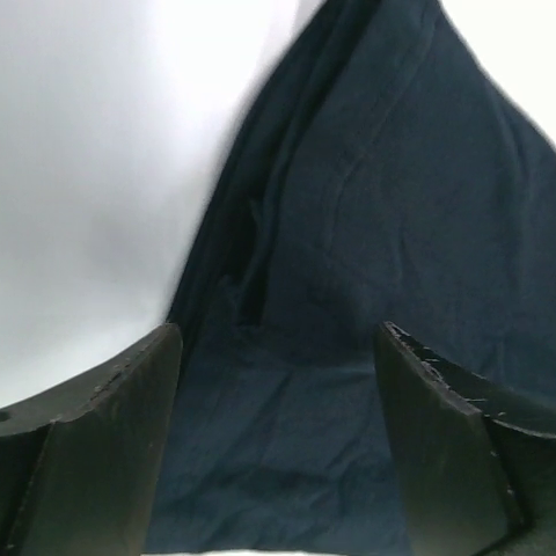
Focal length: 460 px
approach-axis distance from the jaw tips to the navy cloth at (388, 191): 0.057m
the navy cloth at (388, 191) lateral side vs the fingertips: Right
